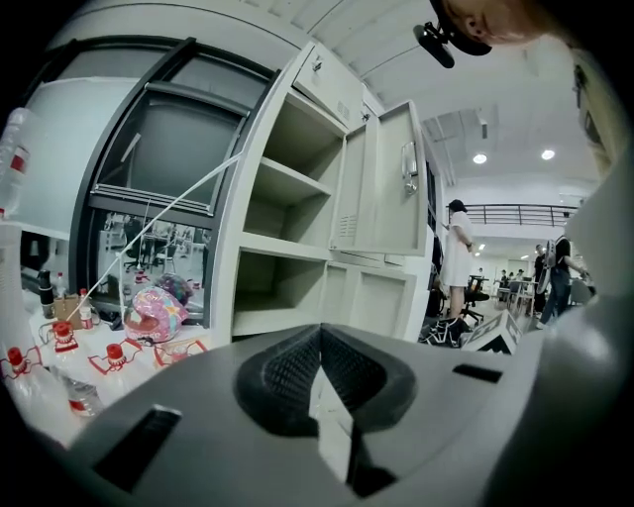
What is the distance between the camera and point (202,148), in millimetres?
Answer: 731
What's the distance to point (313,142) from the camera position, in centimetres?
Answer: 52.7
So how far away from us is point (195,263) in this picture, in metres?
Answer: 0.857
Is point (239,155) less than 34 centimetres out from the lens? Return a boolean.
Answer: False
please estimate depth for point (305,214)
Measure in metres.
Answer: 0.598
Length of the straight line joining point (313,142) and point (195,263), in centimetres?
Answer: 103.0
